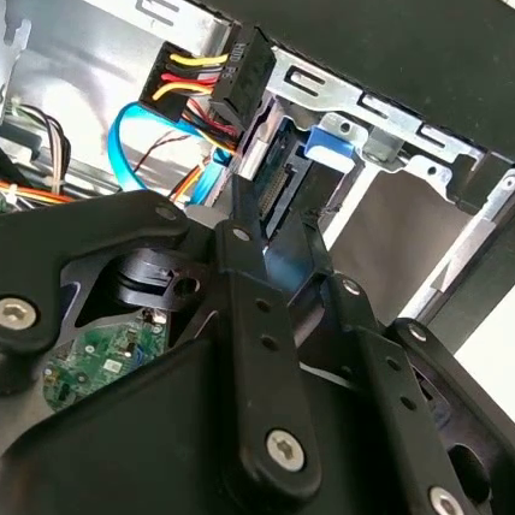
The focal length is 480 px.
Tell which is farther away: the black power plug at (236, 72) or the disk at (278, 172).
the disk
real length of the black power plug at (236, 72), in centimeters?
2.5 centimeters
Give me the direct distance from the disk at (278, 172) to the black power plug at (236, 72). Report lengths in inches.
2.3 inches
